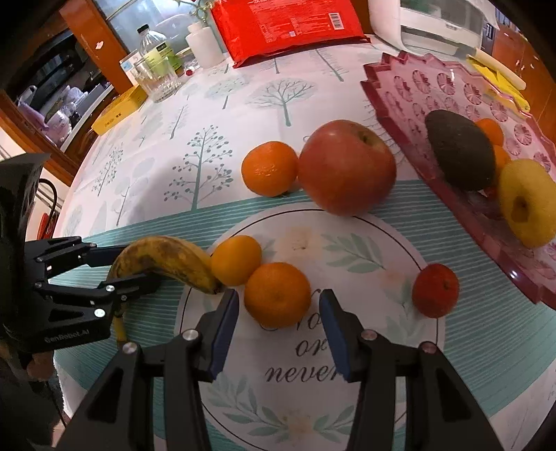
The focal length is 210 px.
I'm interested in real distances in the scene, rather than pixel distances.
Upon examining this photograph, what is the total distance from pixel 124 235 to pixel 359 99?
32.4 cm

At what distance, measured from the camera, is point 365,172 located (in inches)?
4.27

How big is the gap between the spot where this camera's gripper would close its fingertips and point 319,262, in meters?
0.037

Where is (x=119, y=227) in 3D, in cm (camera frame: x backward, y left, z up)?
(-21.0, 19.9, 1.5)

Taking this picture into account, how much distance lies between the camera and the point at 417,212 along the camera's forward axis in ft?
0.462

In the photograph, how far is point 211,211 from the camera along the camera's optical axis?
0.182m

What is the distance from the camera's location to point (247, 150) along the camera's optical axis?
201 mm

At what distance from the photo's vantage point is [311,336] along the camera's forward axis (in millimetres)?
127

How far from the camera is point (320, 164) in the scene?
0.119m

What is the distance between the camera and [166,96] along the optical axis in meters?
0.329

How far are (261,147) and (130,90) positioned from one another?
1.768ft

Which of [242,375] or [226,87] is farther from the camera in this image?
[226,87]

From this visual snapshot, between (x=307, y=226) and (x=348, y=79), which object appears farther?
(x=348, y=79)

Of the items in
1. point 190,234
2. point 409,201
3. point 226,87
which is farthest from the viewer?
point 226,87

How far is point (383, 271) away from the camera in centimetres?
13.3

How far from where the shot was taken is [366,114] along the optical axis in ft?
0.623

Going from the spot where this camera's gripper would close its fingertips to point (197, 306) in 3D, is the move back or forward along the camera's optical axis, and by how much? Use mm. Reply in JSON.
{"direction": "forward", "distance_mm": 22}

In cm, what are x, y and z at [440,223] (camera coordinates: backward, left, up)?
(-13.3, -12.9, 1.2)

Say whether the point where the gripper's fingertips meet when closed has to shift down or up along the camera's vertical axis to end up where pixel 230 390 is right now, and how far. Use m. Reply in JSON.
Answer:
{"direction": "down", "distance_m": 0.074}

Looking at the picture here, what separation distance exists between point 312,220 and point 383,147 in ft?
0.245

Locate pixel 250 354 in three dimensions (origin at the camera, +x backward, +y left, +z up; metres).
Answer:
(-0.131, 0.019, -0.080)

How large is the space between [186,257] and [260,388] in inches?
4.18

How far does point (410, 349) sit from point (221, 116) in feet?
0.985

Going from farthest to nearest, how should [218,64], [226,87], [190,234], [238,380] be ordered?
1. [218,64]
2. [226,87]
3. [190,234]
4. [238,380]

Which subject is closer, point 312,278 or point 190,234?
point 312,278

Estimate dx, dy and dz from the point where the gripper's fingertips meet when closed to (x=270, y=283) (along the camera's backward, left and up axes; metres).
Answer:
(0.016, 0.005, 0.012)

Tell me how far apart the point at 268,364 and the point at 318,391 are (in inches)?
1.55
